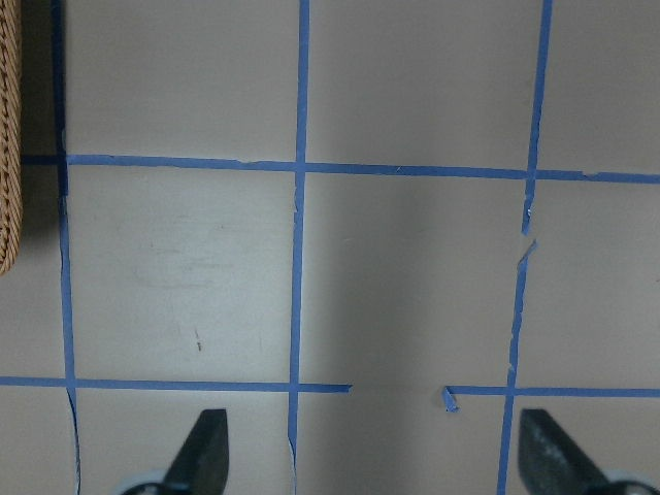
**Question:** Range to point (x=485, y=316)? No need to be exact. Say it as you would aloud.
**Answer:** five hundred twenty-one millimetres

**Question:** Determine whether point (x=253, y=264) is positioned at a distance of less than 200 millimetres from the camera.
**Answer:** nope

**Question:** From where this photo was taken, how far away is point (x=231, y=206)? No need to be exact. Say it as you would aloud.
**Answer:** four hundred ninety-five millimetres

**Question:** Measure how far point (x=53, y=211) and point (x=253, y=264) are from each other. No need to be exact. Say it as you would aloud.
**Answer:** two hundred ten millimetres

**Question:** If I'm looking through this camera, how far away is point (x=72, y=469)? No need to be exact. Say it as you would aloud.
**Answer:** five hundred thirty-one millimetres

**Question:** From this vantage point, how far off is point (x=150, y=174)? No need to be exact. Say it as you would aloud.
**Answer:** four hundred eighty-seven millimetres

